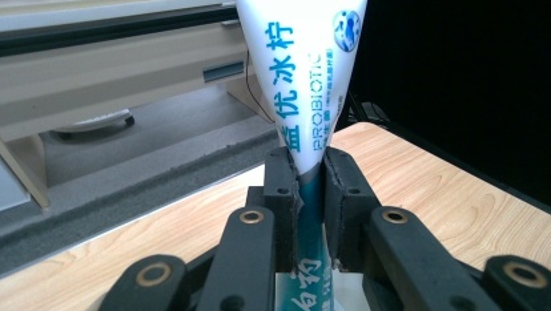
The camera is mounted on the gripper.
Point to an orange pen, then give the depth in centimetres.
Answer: I can't see the orange pen here.
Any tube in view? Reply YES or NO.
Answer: YES
